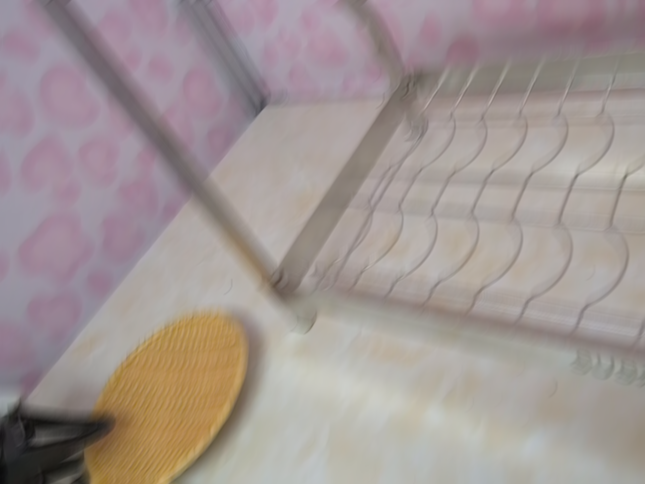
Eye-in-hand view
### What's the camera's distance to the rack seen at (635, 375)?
24.9 cm or so.

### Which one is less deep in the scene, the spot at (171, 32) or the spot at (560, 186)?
The spot at (560, 186), by the look of it.

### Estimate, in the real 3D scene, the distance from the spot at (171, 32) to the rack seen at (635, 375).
Around 79.2 cm.

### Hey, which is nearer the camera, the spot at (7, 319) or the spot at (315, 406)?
The spot at (315, 406) is closer.

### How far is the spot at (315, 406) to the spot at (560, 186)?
Roughly 28.6 cm in a straight line.

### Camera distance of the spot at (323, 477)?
That's 37.2 cm.

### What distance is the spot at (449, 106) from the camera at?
57.1 cm or so.

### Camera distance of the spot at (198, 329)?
53.1 cm or so.

